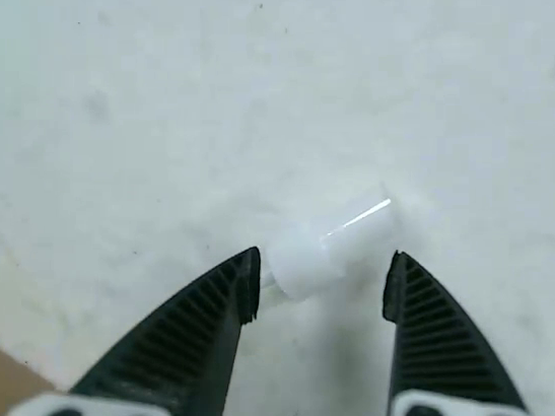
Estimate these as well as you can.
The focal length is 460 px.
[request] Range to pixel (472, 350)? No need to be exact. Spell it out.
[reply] ninety-four millimetres
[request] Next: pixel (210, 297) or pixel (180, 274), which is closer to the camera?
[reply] pixel (210, 297)
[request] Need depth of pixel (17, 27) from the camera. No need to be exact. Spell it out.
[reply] two hundred twelve millimetres
